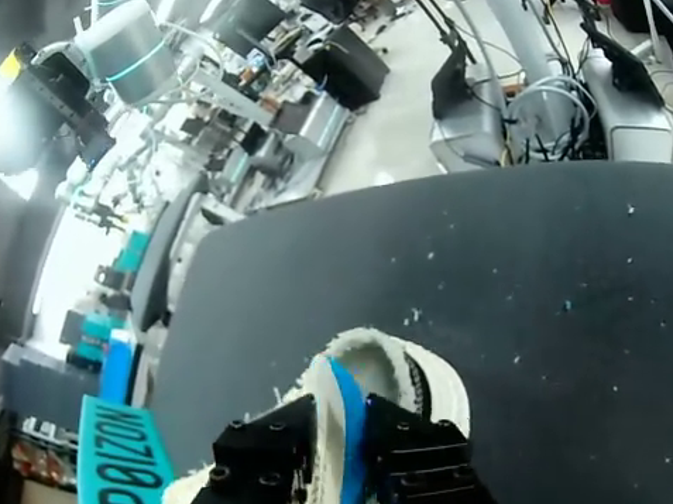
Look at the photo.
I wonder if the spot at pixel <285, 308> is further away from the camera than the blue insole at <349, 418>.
yes
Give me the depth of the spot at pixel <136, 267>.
223.0 centimetres
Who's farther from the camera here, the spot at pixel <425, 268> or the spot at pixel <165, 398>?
the spot at pixel <165, 398>
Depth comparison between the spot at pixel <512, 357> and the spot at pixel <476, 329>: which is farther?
the spot at pixel <476, 329>
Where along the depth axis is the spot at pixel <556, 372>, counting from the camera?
9.9 centimetres
